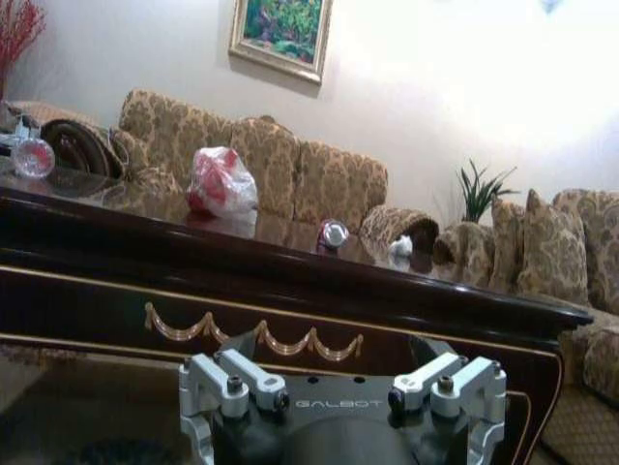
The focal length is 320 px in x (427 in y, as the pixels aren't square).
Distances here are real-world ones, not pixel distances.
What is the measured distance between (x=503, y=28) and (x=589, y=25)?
88.6 centimetres

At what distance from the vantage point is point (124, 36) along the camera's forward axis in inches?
94.86

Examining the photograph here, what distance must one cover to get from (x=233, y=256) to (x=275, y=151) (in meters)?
1.906

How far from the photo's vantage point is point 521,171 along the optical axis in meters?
3.294

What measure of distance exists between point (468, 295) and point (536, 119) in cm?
335.3

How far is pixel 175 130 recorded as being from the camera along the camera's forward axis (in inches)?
88.65

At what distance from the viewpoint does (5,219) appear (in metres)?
0.529

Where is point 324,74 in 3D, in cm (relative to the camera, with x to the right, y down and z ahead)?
(9.7, -107.8, 277.4)

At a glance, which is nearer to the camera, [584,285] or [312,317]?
[312,317]

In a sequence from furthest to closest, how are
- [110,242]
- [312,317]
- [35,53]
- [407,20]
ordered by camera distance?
1. [407,20]
2. [35,53]
3. [312,317]
4. [110,242]

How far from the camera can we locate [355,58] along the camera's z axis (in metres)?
2.820

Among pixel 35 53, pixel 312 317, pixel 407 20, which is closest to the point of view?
pixel 312 317

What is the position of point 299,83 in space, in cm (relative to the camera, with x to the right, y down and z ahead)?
(-12.3, -100.0, 273.7)

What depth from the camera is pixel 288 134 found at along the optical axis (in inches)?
98.39

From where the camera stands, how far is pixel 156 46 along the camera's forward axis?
246.5cm

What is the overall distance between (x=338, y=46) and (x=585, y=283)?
7.217ft

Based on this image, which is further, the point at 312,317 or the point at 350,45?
the point at 350,45

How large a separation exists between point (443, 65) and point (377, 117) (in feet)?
2.537

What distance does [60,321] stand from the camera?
0.584m

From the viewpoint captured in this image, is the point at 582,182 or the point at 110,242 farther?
the point at 582,182

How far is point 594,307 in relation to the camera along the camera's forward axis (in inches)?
64.11

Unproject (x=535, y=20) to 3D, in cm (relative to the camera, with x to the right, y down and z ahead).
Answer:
(226.0, -164.9, 318.7)

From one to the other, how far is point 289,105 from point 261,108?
0.799 feet
